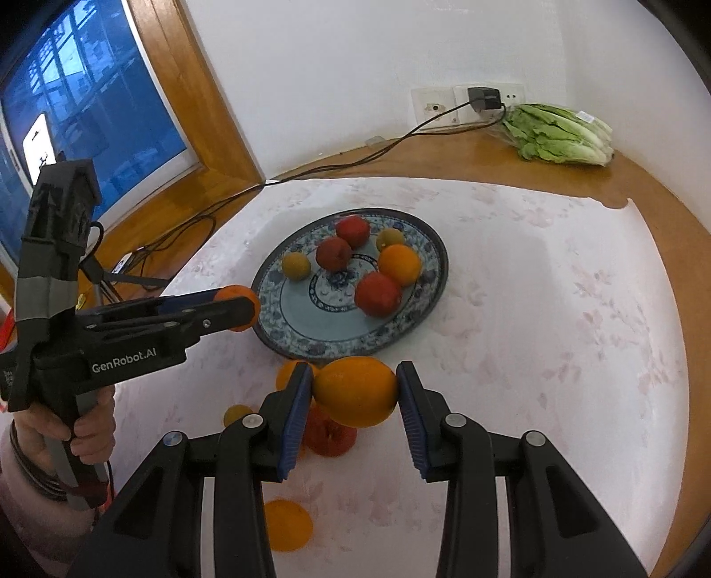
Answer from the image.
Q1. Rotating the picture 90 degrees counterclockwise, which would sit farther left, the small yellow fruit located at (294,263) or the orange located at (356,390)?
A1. The small yellow fruit

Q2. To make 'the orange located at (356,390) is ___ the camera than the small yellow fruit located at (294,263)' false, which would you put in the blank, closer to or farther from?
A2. Farther from

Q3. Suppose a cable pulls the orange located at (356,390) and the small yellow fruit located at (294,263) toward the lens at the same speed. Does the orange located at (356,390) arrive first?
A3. Yes

